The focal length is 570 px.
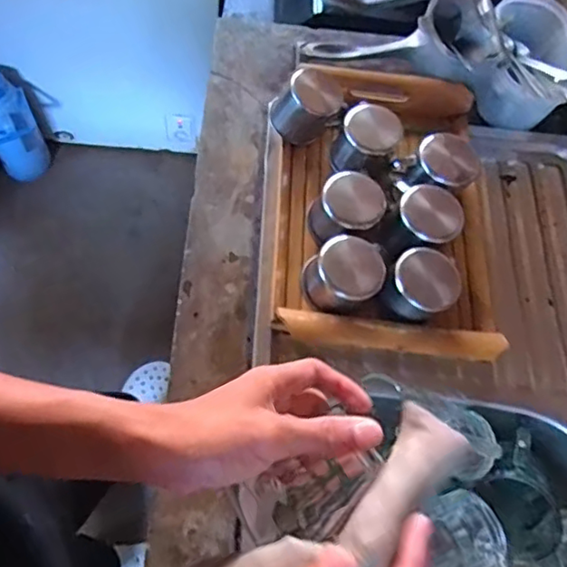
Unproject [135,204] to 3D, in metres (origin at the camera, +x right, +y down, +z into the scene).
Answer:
(-0.422, -0.224, 1.583)

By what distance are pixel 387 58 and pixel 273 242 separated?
0.293m

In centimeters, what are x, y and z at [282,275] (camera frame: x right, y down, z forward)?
(-0.4, -1.0, 64.0)

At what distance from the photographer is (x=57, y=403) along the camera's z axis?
35.0cm

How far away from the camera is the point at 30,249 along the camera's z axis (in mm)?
1532

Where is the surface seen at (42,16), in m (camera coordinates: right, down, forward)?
(-0.580, -0.642, 1.246)

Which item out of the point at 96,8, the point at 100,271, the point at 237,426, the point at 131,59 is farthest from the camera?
the point at 100,271

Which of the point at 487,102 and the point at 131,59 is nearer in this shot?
the point at 487,102

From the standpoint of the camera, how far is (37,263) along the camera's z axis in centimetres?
153.4

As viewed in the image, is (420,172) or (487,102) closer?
(420,172)

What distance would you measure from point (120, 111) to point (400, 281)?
3.879 feet

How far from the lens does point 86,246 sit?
1.557 metres

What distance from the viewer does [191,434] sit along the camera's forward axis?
0.347 metres

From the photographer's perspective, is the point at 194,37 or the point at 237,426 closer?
the point at 237,426

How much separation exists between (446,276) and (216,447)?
0.321 m

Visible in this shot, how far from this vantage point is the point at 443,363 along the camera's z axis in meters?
0.649

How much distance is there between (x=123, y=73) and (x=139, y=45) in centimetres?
11.0

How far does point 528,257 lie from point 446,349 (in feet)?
0.581

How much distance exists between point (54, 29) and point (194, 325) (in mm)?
1051

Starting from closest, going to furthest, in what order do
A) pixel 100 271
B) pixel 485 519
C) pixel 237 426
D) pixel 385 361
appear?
pixel 237 426 < pixel 485 519 < pixel 385 361 < pixel 100 271

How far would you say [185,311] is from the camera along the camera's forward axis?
24.04 inches

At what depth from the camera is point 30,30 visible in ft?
4.205

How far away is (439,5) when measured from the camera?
0.719m
